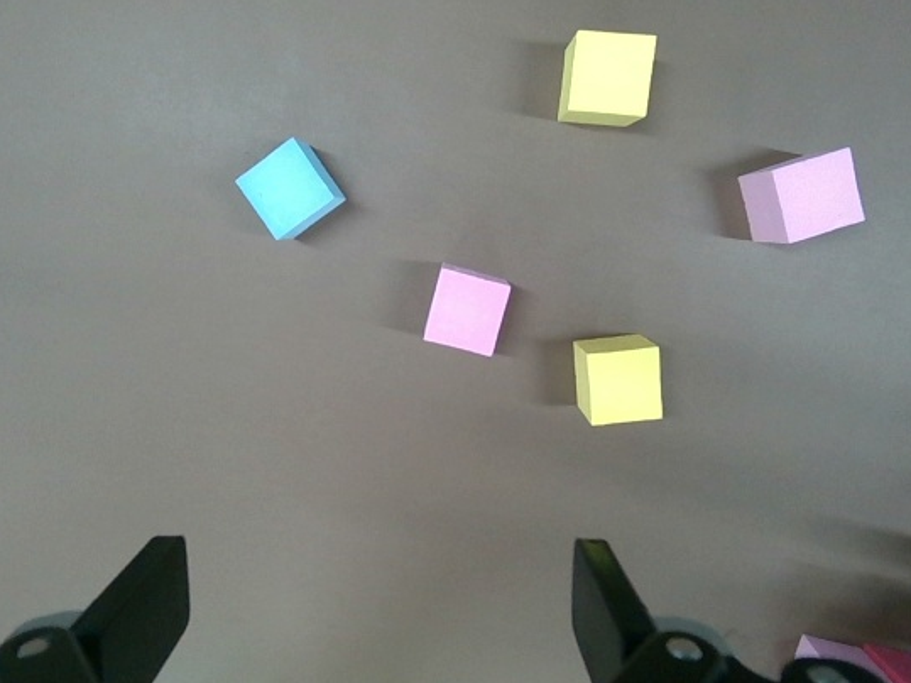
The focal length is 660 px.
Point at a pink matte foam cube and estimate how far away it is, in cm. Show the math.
Pixel: (800, 198)
Edges: (793, 161), (810, 237)
Apparent span = sqrt((810 - 793)^2 + (237 - 161)^2) = 78 px
Real span: about 6.1 cm
Depth = focal length * real span / apparent span = 660 * 6.1 / 78 = 51.6 cm
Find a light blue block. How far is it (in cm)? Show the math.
Pixel: (289, 186)
Edges: (267, 156), (314, 222)
Apparent span = sqrt((314 - 267)^2 + (222 - 156)^2) = 81 px
Real span: about 6.4 cm
Depth = focal length * real span / apparent span = 660 * 6.4 / 81 = 52.1 cm
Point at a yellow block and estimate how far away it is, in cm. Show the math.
Pixel: (609, 66)
Edges: (563, 73), (650, 83)
Apparent span = sqrt((650 - 563)^2 + (83 - 73)^2) = 88 px
Real span: about 6.7 cm
Depth = focal length * real span / apparent span = 660 * 6.7 / 88 = 50.2 cm
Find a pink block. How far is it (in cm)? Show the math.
Pixel: (470, 300)
Edges: (457, 347), (477, 273)
Apparent span = sqrt((477 - 457)^2 + (347 - 273)^2) = 77 px
Real span: about 6.3 cm
Depth = focal length * real span / apparent span = 660 * 6.3 / 77 = 54.0 cm
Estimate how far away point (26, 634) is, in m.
0.10
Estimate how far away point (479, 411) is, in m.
0.62
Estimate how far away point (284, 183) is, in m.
0.53
